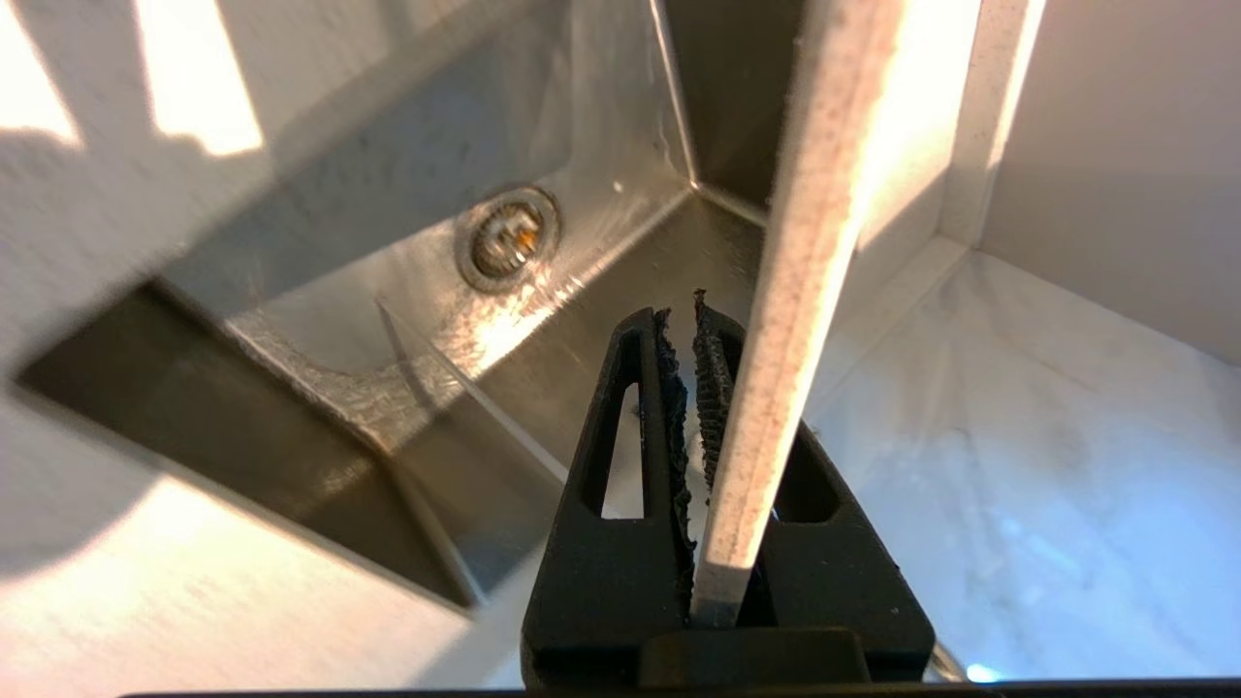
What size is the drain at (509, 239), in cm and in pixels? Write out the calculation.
Actual size: about 11.5 cm
Edge pixels: (457, 264), (557, 216)
Size in pixels = sqrt((557 - 457)^2 + (264 - 216)^2) = 111 px
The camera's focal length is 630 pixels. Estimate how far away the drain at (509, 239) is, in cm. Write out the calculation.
Depth = focal length * actual size / size in pixels = 630 * 11.5 / 111 = 65.3 cm
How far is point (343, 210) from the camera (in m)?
0.492
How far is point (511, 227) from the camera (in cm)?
61.1
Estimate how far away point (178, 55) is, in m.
0.202
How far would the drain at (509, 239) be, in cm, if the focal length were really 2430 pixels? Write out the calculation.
Depth = focal length * actual size / size in pixels = 2430 * 11.5 / 111 = 251.8 cm
